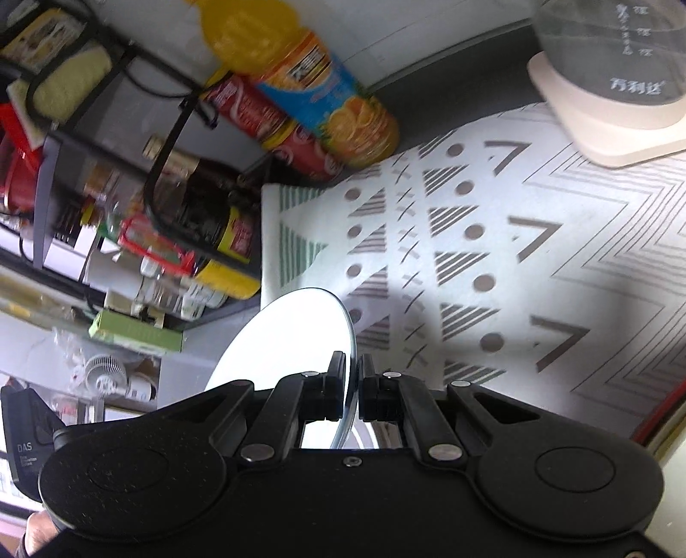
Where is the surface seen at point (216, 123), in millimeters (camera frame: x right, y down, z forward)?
(-161, -189, 320)

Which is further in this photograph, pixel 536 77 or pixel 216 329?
pixel 216 329

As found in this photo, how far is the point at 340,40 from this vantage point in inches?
10.80

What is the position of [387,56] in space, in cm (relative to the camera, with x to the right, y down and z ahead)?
(4.0, -25.6, 29.3)

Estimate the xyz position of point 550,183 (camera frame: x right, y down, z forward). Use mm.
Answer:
(158, -79, 209)

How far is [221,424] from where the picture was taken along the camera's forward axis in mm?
65

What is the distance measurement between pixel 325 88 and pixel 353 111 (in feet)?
0.129

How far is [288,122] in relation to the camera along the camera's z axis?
1.037 ft

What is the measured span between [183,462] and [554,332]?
8.36 inches

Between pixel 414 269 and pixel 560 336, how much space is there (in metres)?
0.132

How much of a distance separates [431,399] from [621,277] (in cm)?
17.9

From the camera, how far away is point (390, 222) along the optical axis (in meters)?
0.299

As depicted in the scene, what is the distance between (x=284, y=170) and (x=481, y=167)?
0.245 m

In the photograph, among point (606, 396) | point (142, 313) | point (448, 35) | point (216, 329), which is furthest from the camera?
point (142, 313)

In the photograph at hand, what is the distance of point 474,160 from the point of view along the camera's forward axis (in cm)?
26.0

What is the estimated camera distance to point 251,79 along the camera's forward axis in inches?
9.50

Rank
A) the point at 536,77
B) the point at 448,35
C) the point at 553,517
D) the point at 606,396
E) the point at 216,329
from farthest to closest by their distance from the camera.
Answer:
the point at 216,329, the point at 448,35, the point at 536,77, the point at 606,396, the point at 553,517

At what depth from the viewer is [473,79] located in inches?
10.94

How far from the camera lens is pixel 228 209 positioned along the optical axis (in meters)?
0.319

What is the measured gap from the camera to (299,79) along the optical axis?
0.775ft

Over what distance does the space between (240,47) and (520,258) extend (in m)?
0.284

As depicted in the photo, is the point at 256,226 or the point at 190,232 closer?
the point at 190,232
